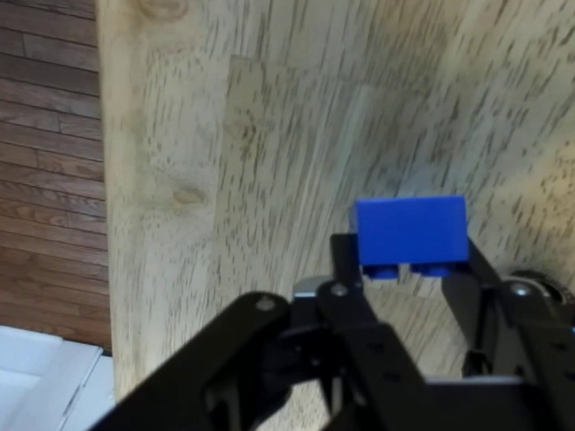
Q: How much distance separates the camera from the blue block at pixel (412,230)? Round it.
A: Roughly 15 cm.
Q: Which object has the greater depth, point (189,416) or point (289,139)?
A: Point (289,139).
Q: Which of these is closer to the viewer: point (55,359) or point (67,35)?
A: Point (67,35).
